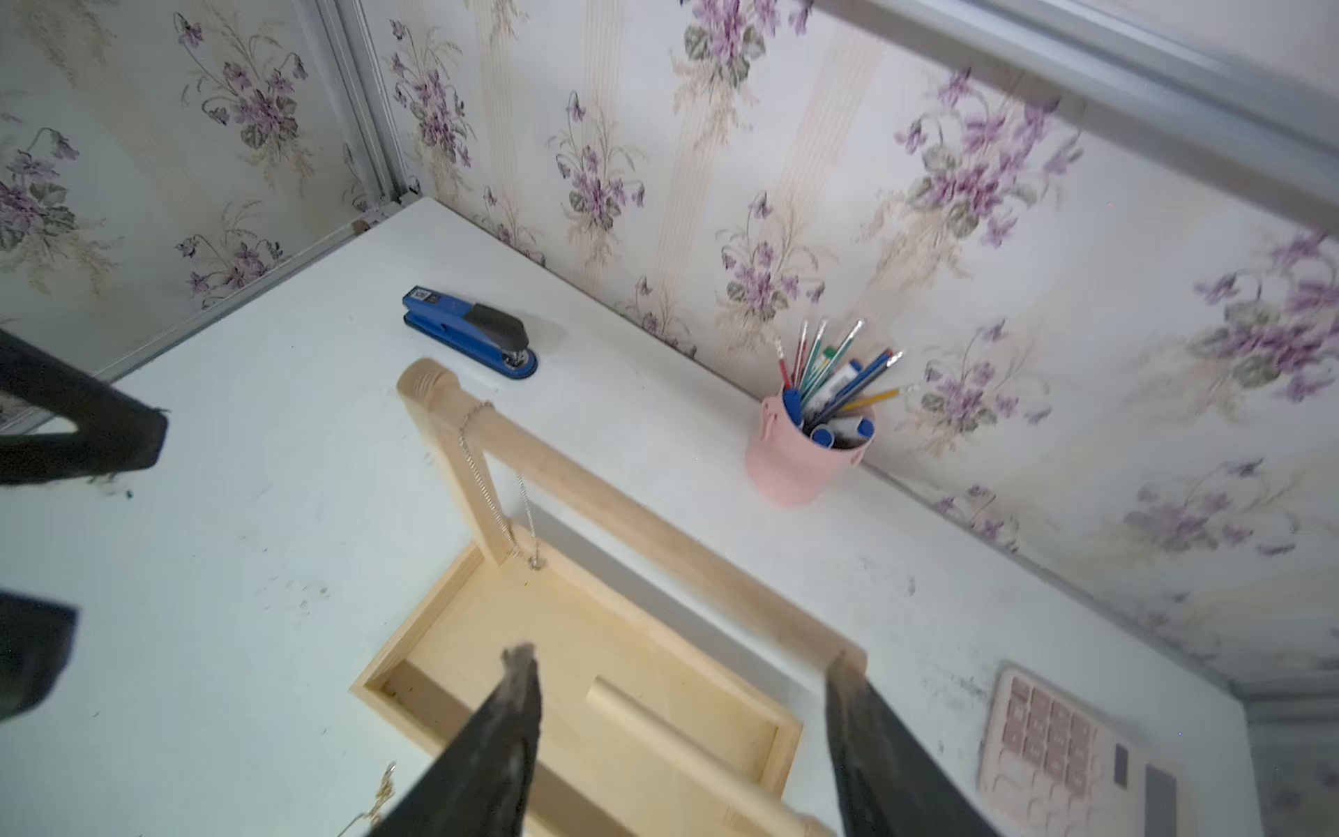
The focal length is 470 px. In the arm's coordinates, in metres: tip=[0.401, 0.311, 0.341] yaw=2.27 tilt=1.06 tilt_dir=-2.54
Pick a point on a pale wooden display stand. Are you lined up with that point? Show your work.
Pale wooden display stand: pixel (611, 786)
Where the gripper would land if it went straight down: (601, 733)
Offset right in the image ≈ 0.010 m
Offset up in the image ≈ -0.031 m
Image right, in the arm's axes = (cos(yaw), sin(yaw)) = (cos(2.27), sin(2.27)) = (-0.644, 0.765)
Image up, in the arm's axes = (-sin(yaw), cos(yaw)) = (-0.765, -0.644)
Move = offset right × image right + offset up × image up = 0.010 × (-0.644, 0.765) + (-0.031) × (-0.765, -0.644) = (0.017, 0.028) m
Target = tip + move = (0.401, 0.311) + (0.017, 0.028) = (0.418, 0.339) m
Distance to move = √(0.017² + 0.028²) = 0.033 m
Lined up (within 0.02 m)? 0.033 ≥ 0.02, so no
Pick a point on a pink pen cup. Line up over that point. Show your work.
Pink pen cup: pixel (792, 469)
Where the gripper would land if it went straight down: (601, 733)
Offset right in the image ≈ 0.159 m
Offset up in the image ≈ 0.200 m
Image right, in the arm's axes = (cos(yaw), sin(yaw)) = (cos(2.27), sin(2.27)) = (-0.644, 0.765)
Image up, in the arm's axes = (-sin(yaw), cos(yaw)) = (-0.765, -0.644)
Move = offset right × image right + offset up × image up = 0.159 × (-0.644, 0.765) + 0.200 × (-0.765, -0.644) = (-0.255, -0.007) m
Target = tip + move = (0.401, 0.311) + (-0.255, -0.007) = (0.146, 0.304) m
Distance to move = √((-0.255)² + (-0.007)²) = 0.255 m
Lined up before the move (within 0.02 m)? 0.255 ≥ 0.02, so no
